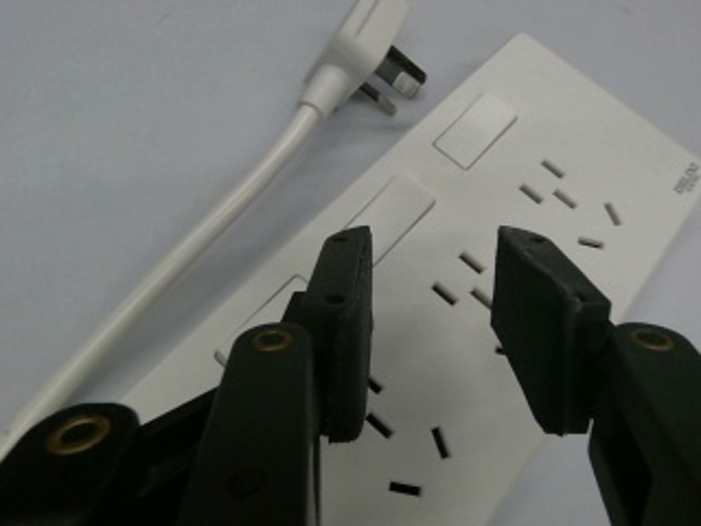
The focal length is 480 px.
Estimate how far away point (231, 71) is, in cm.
18.0
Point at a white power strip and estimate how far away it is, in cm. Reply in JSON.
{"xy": [531, 156], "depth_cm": 15.2}
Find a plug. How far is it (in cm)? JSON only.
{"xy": [360, 55], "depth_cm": 15.0}
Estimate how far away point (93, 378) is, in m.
0.137
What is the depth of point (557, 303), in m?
0.079
